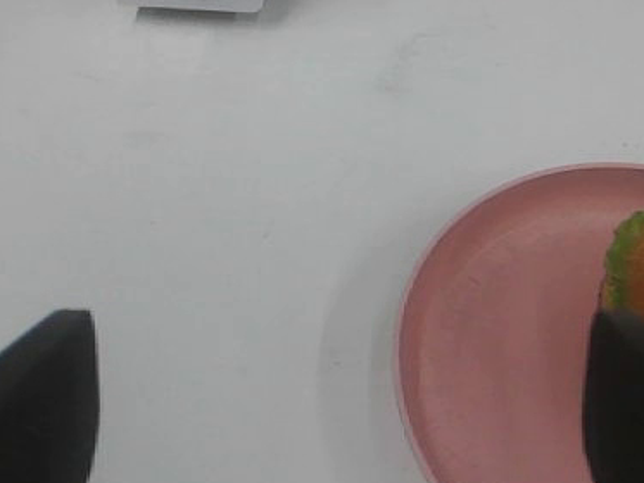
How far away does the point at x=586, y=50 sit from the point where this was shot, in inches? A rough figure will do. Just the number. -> 20
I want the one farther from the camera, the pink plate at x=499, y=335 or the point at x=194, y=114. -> point at x=194, y=114
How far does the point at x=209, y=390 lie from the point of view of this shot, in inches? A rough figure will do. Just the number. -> 15
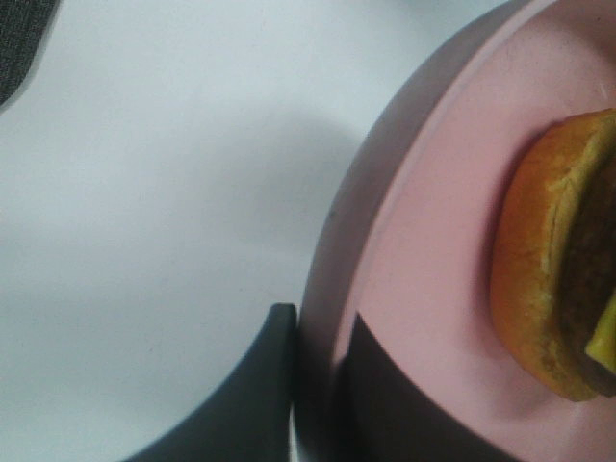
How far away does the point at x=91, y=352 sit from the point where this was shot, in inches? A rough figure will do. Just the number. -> 10
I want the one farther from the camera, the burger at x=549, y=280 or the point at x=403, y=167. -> burger at x=549, y=280
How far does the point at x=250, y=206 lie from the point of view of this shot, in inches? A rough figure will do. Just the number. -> 11
